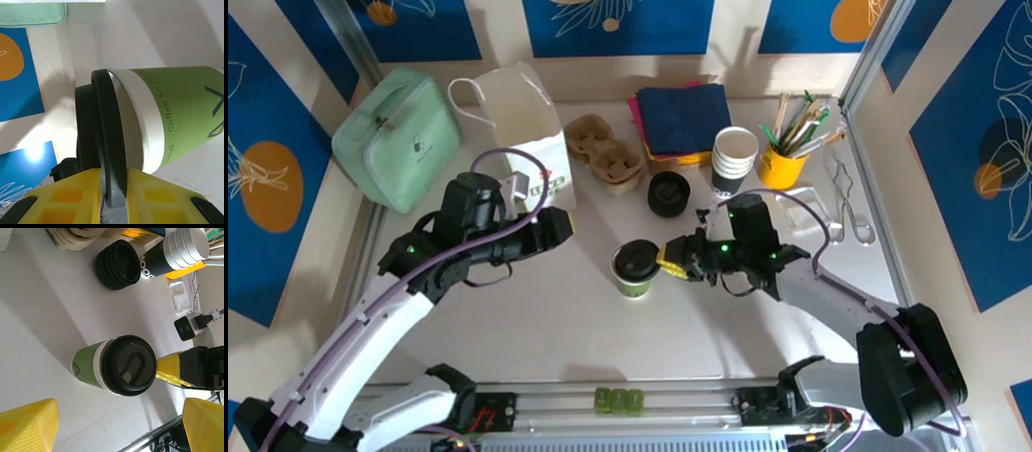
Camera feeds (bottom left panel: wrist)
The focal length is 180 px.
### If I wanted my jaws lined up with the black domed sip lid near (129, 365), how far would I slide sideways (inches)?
right by 0.5 in

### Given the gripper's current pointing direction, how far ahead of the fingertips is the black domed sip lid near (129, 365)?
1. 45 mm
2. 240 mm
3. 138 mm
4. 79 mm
3

